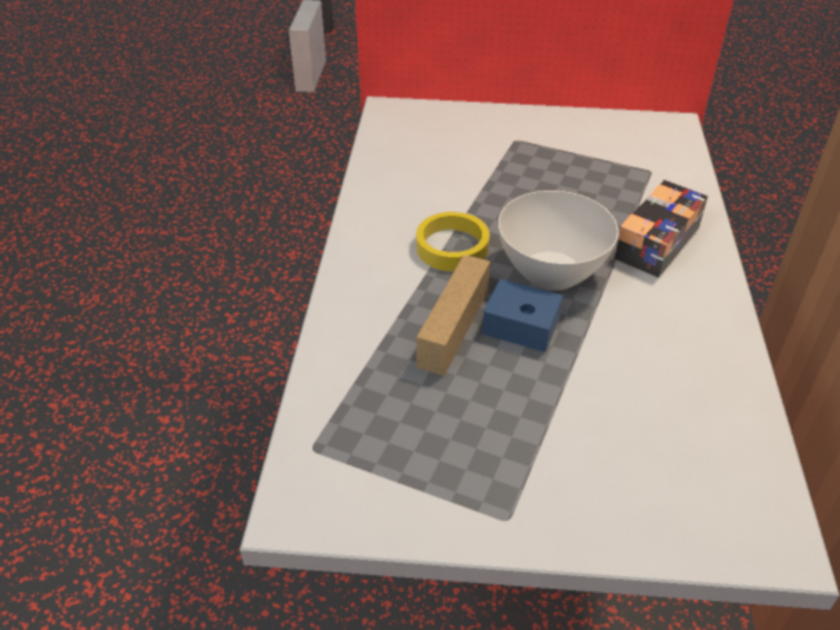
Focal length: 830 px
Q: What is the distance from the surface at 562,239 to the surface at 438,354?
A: 27.1 centimetres
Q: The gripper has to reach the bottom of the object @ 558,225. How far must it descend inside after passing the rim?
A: 7.1 centimetres
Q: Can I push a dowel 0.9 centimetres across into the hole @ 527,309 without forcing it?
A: yes
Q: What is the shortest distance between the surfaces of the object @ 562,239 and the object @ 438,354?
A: 2.4 centimetres
